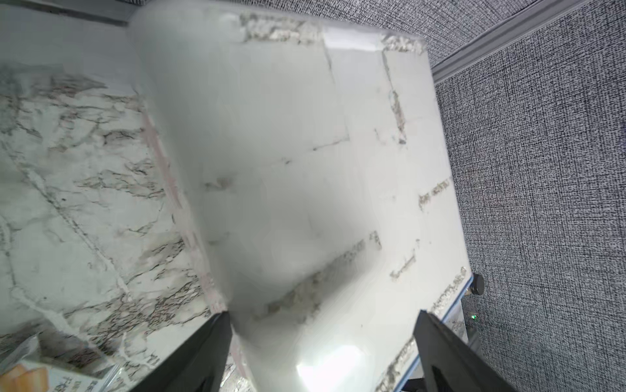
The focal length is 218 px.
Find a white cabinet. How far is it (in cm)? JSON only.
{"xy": [305, 136], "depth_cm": 9.6}
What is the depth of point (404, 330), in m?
0.13
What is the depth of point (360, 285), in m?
0.11
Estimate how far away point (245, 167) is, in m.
0.08
